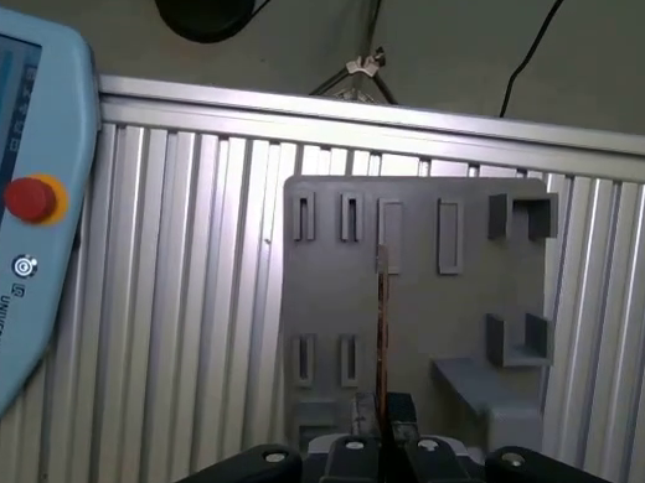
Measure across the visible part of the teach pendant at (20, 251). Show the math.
Physical span ≈ 26.8 cm
Edge pixels: (20, 13), (20, 389)
Span in the image = 389 - 13 = 376 px
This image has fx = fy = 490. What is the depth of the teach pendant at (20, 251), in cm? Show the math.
Depth = focal length · physical span / span in the image = 490 · 26.8 / 376 = 34.9 cm
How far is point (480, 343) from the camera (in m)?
0.39
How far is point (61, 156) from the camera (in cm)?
34.3
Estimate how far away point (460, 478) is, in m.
0.10
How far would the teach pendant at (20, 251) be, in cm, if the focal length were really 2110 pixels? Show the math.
Depth = focal length · physical span / span in the image = 2110 · 26.8 / 376 = 150.4 cm
